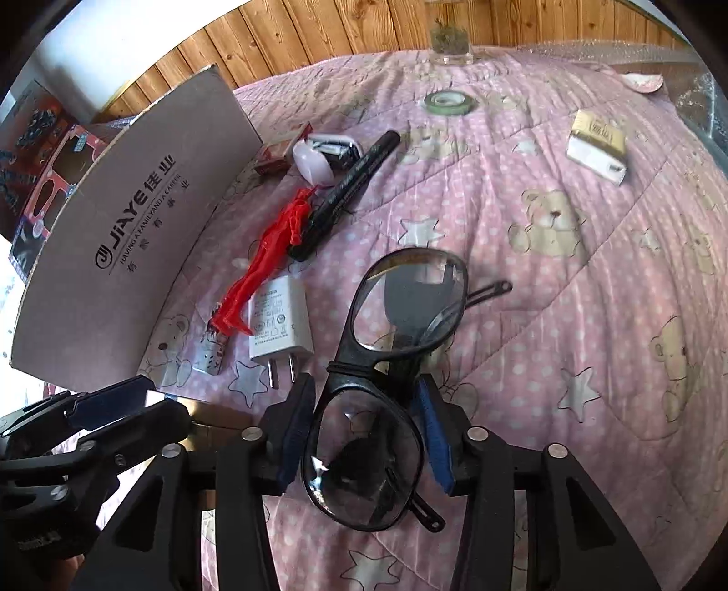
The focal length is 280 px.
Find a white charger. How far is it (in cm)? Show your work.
Position in the image: (279, 325)
Edges: (249, 337), (310, 327)
Span in the image = sqrt((310 - 249)^2 + (337 - 327)^2) = 62 px
Actual span: about 3.3 cm
Distance from the camera = focal length * actual span / span in the image = 280 * 3.3 / 62 = 14.9 cm
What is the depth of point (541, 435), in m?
0.100
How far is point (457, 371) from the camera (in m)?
0.125
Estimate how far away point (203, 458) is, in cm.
6.6
